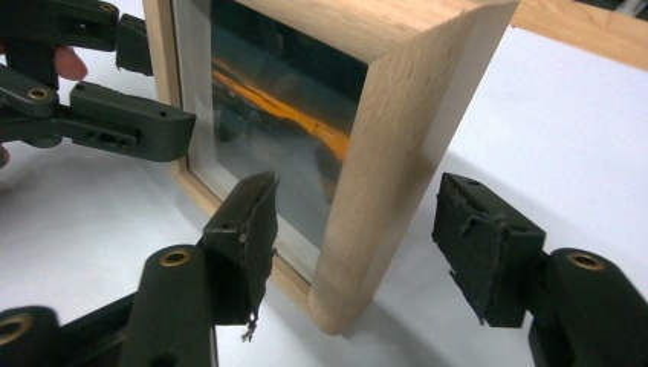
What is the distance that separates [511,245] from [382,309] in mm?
86

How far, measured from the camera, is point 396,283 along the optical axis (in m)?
0.15

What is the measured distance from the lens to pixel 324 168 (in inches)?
3.70

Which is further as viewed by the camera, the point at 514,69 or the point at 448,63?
the point at 514,69

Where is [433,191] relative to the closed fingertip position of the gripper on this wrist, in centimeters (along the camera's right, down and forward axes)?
(4.8, -0.2, 6.0)

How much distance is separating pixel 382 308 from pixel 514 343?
0.05 m

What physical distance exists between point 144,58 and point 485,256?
0.17m

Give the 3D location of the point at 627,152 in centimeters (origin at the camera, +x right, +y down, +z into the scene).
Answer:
(16.3, -1.7, 17.7)

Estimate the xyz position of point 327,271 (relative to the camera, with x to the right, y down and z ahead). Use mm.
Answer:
(1, 27, 102)

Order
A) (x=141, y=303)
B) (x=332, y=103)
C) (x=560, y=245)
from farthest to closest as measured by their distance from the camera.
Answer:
(x=560, y=245) → (x=332, y=103) → (x=141, y=303)

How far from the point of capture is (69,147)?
8.46 inches

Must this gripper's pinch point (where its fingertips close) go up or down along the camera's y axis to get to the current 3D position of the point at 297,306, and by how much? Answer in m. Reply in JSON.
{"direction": "down", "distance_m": 0.048}

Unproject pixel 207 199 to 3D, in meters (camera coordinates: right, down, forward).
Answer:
(-0.053, 0.008, 0.152)

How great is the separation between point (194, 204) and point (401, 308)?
0.391 ft

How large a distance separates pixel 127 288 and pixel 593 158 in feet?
0.81

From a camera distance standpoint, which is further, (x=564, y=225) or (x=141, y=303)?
(x=564, y=225)

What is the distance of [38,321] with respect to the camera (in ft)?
0.17

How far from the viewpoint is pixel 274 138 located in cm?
9.9

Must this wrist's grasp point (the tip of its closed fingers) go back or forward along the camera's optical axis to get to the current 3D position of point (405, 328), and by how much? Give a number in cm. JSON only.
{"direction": "forward", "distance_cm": 2.6}

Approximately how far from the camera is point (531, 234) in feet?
0.22

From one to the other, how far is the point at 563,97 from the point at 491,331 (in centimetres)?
15.4

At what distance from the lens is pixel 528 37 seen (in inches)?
9.36

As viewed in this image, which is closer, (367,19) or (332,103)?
(367,19)

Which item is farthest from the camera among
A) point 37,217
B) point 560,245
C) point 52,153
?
point 52,153

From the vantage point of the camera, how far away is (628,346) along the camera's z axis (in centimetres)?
4.8

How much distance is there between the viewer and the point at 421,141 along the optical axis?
0.07 meters

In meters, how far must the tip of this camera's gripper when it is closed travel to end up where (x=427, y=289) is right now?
0.07
